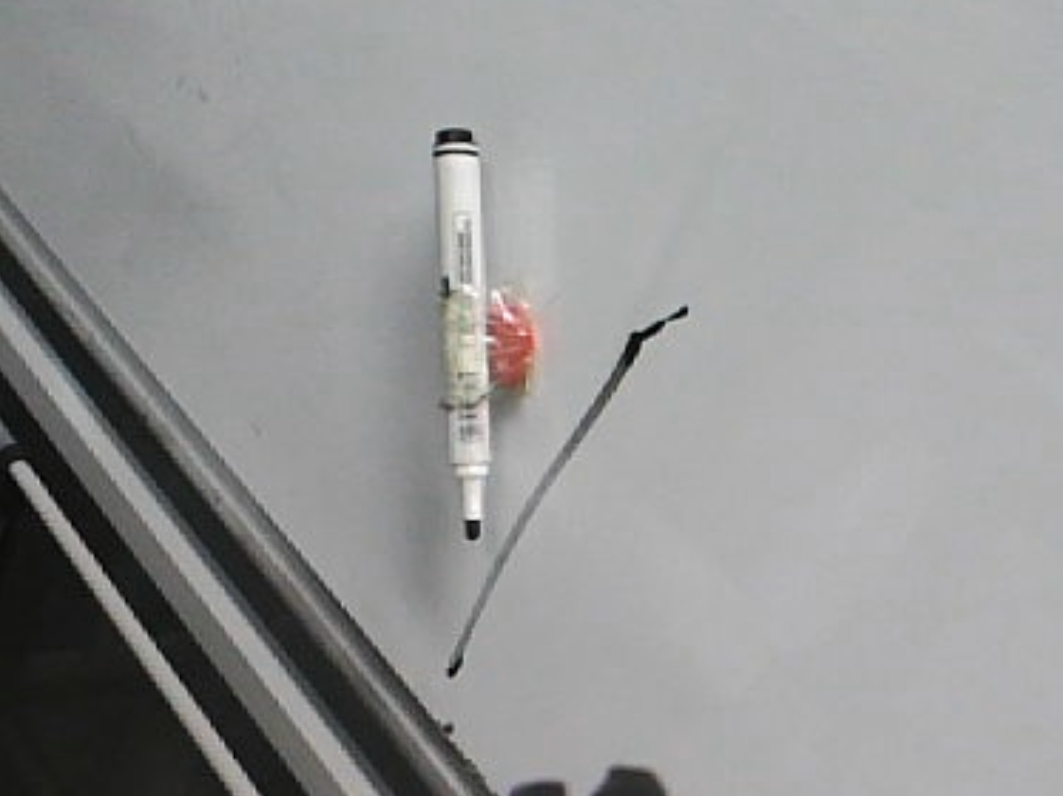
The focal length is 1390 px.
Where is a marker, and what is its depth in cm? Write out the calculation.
Location: (459, 160)
Edges: (455, 128), (474, 537)
Apparent span = √((474 − 455)² + (537 − 128)²) = 409 px
Physical span ≈ 13.7 cm
Distance from the camera = focal length × physical span ÷ apparent span = 1390 × 13.7 ÷ 409 = 46.6 cm
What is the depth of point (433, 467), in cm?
51.1
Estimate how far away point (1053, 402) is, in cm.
35.8
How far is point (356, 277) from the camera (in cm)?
53.1
